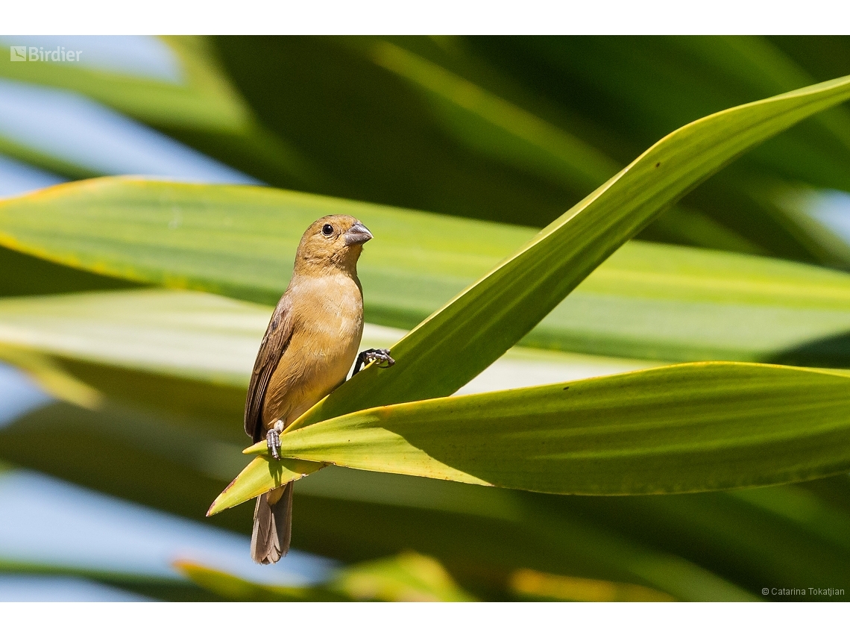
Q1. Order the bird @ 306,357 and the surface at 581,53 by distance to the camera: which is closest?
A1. the bird @ 306,357

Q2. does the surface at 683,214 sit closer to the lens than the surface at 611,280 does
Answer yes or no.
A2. no

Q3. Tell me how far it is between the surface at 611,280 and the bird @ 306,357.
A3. ~0.093 m

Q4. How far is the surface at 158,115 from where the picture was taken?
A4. ~0.330 m

